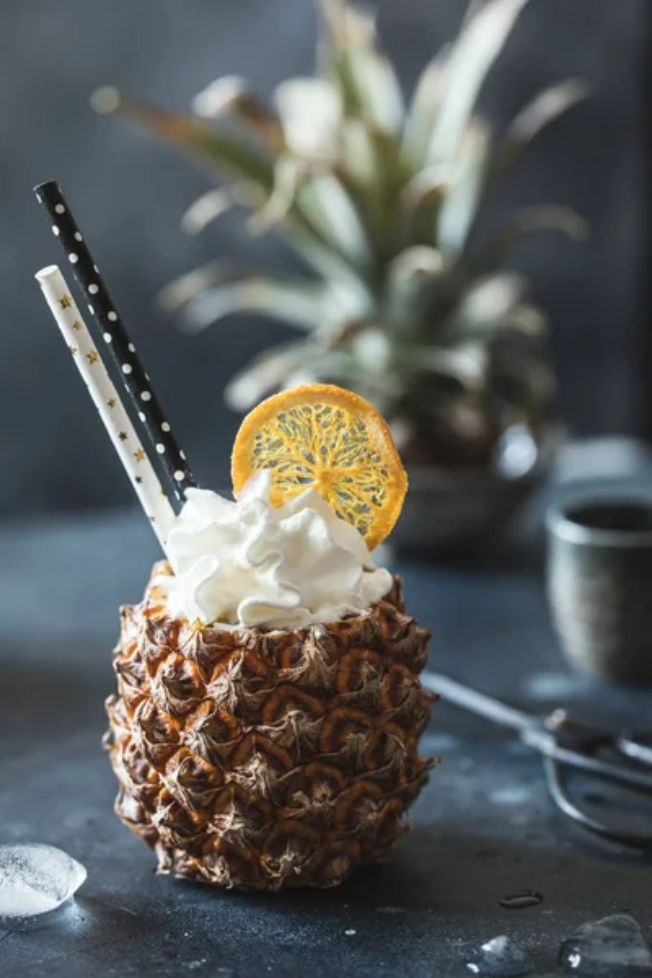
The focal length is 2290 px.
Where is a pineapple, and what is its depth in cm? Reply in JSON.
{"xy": [279, 698], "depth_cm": 66.2}
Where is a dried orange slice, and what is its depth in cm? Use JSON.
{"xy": [325, 455], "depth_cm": 72.6}
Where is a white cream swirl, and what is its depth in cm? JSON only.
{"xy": [268, 561], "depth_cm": 67.2}
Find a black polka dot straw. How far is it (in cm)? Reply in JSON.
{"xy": [116, 341], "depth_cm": 68.5}
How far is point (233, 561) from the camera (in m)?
0.68
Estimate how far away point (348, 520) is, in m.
0.70
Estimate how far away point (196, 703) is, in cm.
66.6
